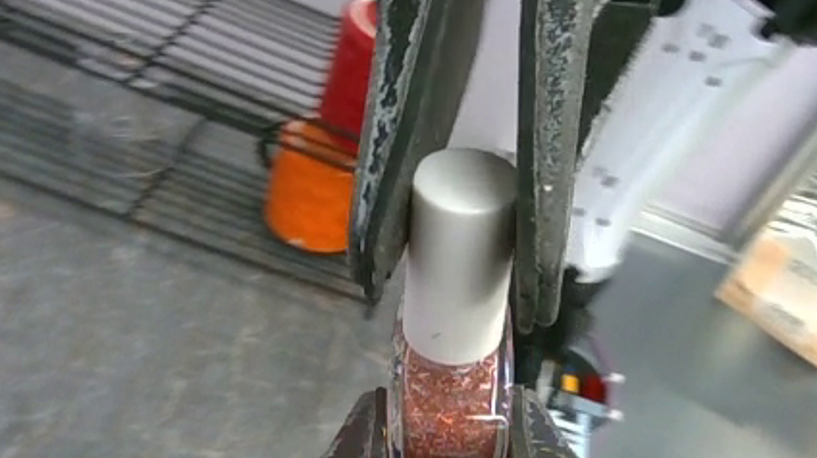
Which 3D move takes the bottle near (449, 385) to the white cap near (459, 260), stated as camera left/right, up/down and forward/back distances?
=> 0.2cm right, then 1.9cm up, then 1.5cm back
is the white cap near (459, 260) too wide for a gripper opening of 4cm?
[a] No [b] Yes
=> [a] No
